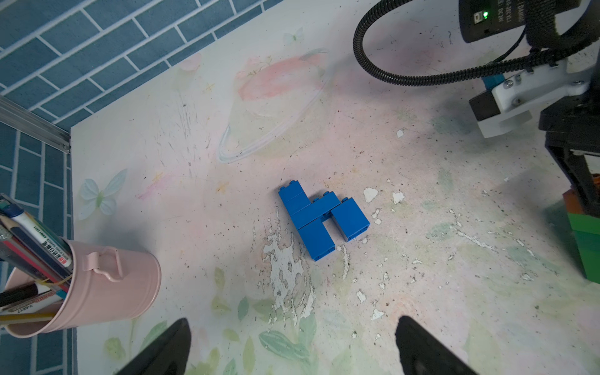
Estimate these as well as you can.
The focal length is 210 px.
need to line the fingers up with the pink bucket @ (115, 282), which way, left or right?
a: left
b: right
a

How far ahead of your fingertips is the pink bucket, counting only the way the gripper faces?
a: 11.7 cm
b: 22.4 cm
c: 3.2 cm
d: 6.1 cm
a

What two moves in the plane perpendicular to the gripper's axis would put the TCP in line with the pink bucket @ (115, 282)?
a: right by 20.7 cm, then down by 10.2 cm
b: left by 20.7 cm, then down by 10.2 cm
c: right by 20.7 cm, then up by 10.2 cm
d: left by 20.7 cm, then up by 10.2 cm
b

